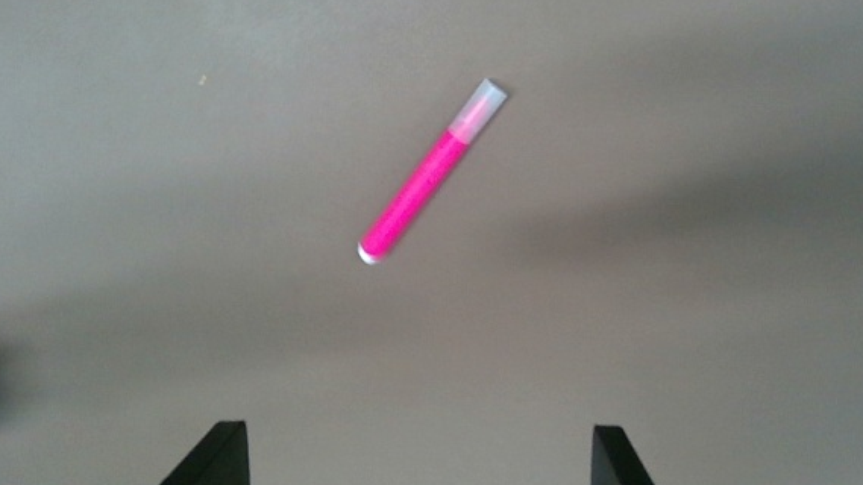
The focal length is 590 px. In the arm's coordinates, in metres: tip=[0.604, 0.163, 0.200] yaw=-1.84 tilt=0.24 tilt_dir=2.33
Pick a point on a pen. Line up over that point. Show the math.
Pen: pixel (431, 173)
Going straight down, the gripper lands at: (485, 214)
Gap right in the image ≈ -0.032 m
Gap up in the image ≈ 0.026 m
Image right, in the arm's axes = (cos(yaw), sin(yaw)) = (cos(-1.84), sin(-1.84)) = (-0.266, -0.964)
Image up, in the arm's axes = (-sin(yaw), cos(yaw)) = (0.964, -0.266)
Move = gap right × image right + gap up × image up = -0.032 × (-0.266, -0.964) + 0.026 × (0.964, -0.266) = (0.034, 0.024) m
Goal = tip + move = (0.604, 0.163) + (0.034, 0.024) = (0.638, 0.187) m
Distance to move = √(0.034² + 0.024²) = 0.042 m
Already lined up (within 0.02 m)? 0.042 ≥ 0.02, so no
